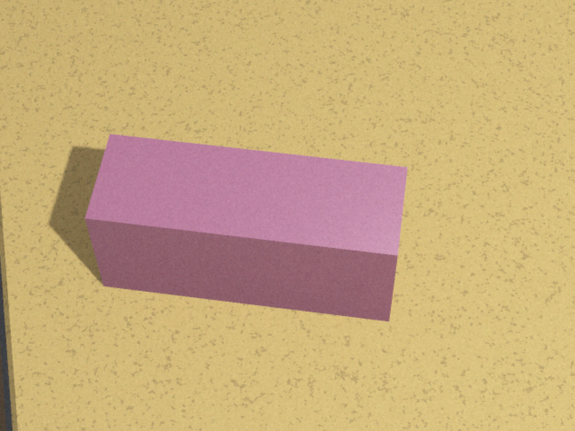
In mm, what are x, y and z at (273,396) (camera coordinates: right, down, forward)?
(-4, 58, 369)

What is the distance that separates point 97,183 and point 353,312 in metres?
0.094

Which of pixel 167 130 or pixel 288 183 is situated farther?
pixel 167 130

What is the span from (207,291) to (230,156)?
0.047 metres

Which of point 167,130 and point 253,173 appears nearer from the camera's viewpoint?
point 253,173

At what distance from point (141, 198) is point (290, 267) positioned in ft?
0.169

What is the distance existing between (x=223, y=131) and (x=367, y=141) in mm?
54

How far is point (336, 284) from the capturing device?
1.210 feet

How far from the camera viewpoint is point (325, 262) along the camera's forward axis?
1.178 feet

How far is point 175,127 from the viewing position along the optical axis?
1.413 feet

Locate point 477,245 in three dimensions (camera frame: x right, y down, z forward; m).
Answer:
(0.066, 0.010, 0.400)

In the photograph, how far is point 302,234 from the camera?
1.162 ft

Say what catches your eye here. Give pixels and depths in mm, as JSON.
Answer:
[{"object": "block", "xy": [248, 226], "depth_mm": 356}]

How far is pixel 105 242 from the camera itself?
14.51 inches

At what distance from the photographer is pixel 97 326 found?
38.4 cm

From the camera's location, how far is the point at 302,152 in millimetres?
424

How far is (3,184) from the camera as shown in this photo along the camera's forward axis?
1.367ft

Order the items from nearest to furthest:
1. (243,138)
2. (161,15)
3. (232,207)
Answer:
(232,207) < (243,138) < (161,15)
